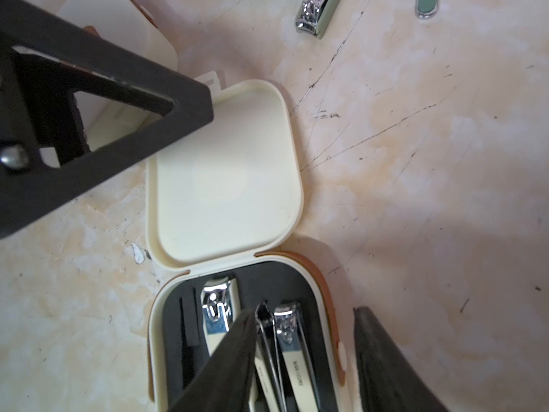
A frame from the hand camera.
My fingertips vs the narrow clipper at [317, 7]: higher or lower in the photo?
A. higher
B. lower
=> B. lower
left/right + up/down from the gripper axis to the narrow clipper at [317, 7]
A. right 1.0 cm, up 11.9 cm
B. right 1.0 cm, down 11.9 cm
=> A. right 1.0 cm, up 11.9 cm
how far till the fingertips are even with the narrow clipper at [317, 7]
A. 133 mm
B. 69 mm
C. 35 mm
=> A. 133 mm
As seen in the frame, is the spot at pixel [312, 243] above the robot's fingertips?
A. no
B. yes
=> B. yes
